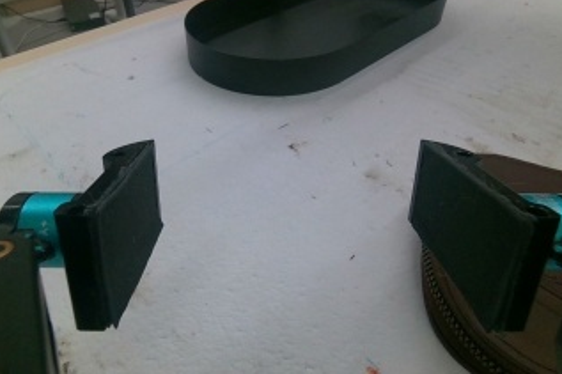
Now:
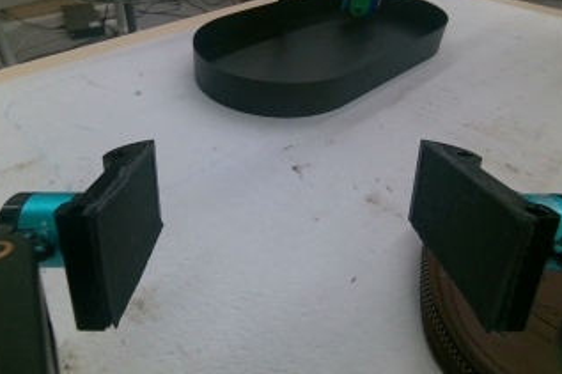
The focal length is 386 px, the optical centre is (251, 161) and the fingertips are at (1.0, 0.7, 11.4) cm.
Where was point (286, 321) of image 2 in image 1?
[283, 302]
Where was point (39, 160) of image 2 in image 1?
[32, 149]
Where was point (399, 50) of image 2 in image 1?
[400, 22]
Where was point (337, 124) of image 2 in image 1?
[335, 100]
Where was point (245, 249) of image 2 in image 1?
[240, 230]
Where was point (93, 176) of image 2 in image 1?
[88, 167]
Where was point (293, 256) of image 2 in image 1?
[290, 235]
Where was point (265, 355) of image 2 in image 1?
[261, 336]
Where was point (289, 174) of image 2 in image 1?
[286, 153]
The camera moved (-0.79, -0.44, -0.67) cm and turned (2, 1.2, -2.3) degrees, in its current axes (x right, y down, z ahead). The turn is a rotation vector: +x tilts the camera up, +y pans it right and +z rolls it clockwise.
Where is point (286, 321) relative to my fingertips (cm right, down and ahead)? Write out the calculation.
In image 1: (283, 302)
Lens distortion: small
Corrected for the turn = (283, 302) rotated by (-2, -1.2, 2.3) degrees = (269, 318)
Shift in x = 269 - 286 = -17 px
Pixels from centre = 269 - 251 = 18 px
Depth = (focal length · move right - pixels from centre · move ahead) / shift = (386 · (-0.79) - 18 · (-0.67)) / (-17) = (-304.94 - (-12.06)) / (-17) = -292.88 / (-17) = 17.2 cm
Right of the camera = (x - centre x) · depth / focal length = (286 - 251) · 17.2 / 386 = 1.6 cm
Down from the camera = (y - centre y) · depth / focal length = (321 - 161) · 17.2 / 386 = 7.1 cm
Offset = (right, down, depth) - fingertips = (1.6, 7.1, 17.2) - (1.0, 0.7, 11.4) = (0.6, 6.4, 5.8) cm
Between the fingers? no
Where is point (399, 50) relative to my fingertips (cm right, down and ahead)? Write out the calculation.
In image 1: (400, 22)
Lens distortion: small
Corrected for the turn = (400, 22) rotated by (-2, -1.2, 2.3) degrees = (394, 44)
Shift in y = 44 - 50 = -6 px, too small to triangulate
Depth ≈ 33.2 cm
Right of the camera = (x - centre x) · depth / focal length = (399 - 251) · 33.2 / 386 = 12.7 cm
Down from the camera = (y - centre y) · depth / focal length = (50 - 161) · 33.2 / 386 = -9.5 cm
Offset = (right, down, depth) - fingertips = (12.7, -9.5, 33.2) - (1.0, 0.7, 11.4) = (11.7, -10.2, 21.8) cm
Between the fingers? no
